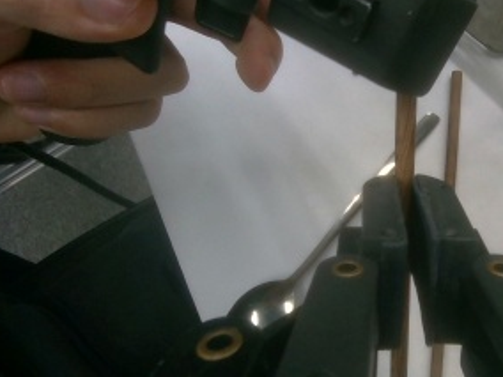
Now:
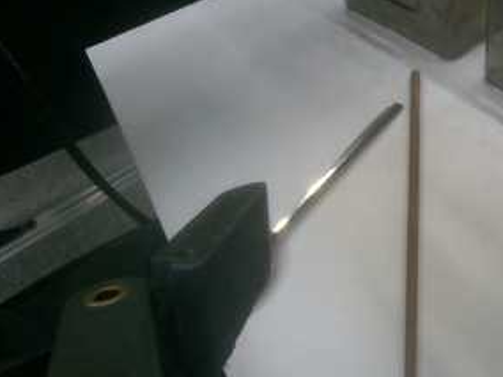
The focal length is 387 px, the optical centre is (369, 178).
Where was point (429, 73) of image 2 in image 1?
[474, 72]
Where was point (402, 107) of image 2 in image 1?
[440, 118]
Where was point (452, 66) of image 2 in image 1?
[502, 64]
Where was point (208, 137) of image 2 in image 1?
[218, 137]
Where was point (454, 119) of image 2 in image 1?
[498, 144]
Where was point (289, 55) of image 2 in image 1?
hidden
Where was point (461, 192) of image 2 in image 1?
[498, 245]
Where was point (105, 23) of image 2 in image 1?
out of view
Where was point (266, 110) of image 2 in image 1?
[282, 107]
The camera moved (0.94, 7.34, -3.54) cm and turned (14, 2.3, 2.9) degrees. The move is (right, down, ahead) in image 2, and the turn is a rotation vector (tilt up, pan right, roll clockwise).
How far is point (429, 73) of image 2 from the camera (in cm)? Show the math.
In image 1: (474, 72)
Lens distortion: small
With the camera's turn undone = (474, 72) rotated by (-14, -2.3, -2.9) degrees = (451, 165)
Shift in y = 165 - 73 = 92 px
Pixels from centre = 165 - 178 = -13 px
Depth = (focal length * move down - pixels from centre * move ahead) / shift = (387 * 7.34 - (-13) * (-3.54)) / 92 = (2840.58 - 46.02) / 92 = 2794.56 / 92 = 30.4 cm
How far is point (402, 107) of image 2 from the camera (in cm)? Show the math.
In image 1: (440, 118)
Lens distortion: small
With the camera's turn undone = (440, 118) rotated by (-14, -2.3, -2.9) degrees = (423, 210)
Shift in y = 210 - 107 = 103 px
Pixels from centre = 210 - 178 = 32 px
Depth = (focal length * move down - pixels from centre * move ahead) / shift = (387 * 7.34 - 32 * (-3.54)) / 103 = (2840.58 - (-113.28)) / 103 = 2953.86 / 103 = 28.7 cm
